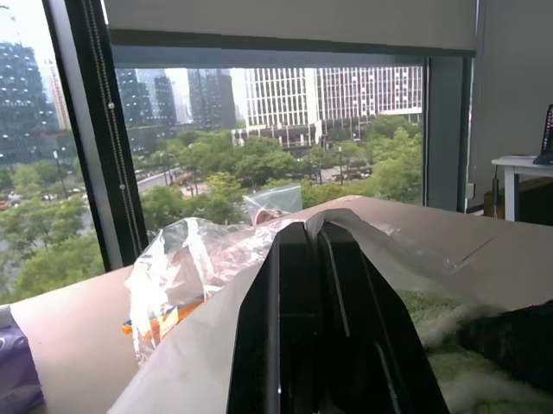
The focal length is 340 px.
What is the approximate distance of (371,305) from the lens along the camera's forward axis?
0.208 ft

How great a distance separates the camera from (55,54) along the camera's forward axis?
2.169ft

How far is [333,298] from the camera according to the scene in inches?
2.58

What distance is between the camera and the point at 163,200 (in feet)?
3.15

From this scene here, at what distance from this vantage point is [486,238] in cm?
54.4

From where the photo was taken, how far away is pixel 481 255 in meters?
0.48

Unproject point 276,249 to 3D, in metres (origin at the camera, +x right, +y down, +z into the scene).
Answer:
(0.000, 0.009, 0.081)

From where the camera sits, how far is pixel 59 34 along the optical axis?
624 millimetres

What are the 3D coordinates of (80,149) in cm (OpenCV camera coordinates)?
(-42.9, -13.7, 74.5)

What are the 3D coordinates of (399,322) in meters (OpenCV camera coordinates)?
(0.022, 0.020, 0.063)

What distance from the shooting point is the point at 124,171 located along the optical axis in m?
0.69

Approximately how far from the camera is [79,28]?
566 millimetres
